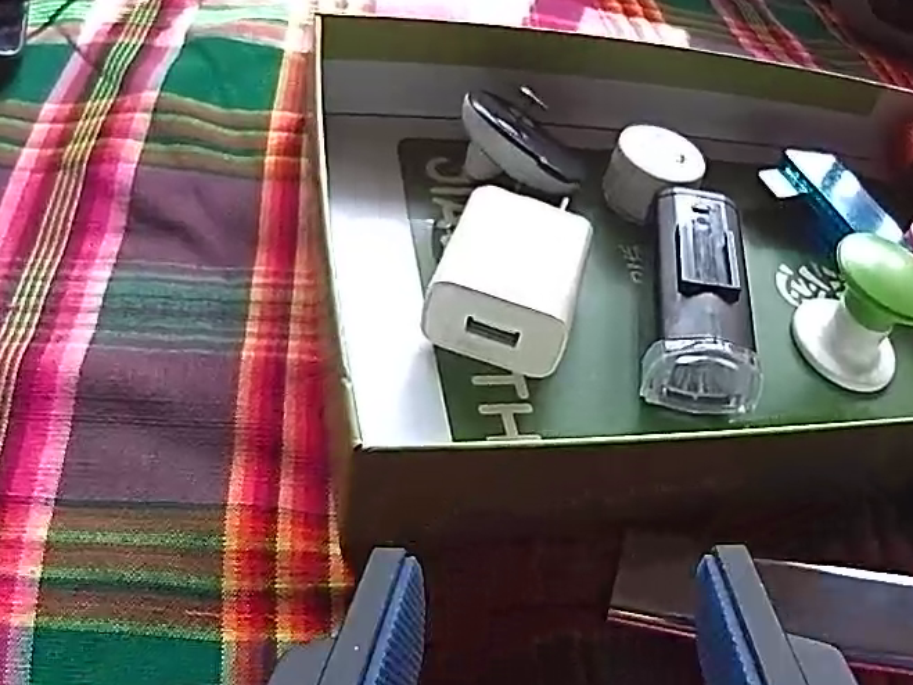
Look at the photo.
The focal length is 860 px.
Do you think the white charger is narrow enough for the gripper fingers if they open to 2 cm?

no

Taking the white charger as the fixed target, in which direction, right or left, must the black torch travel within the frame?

left

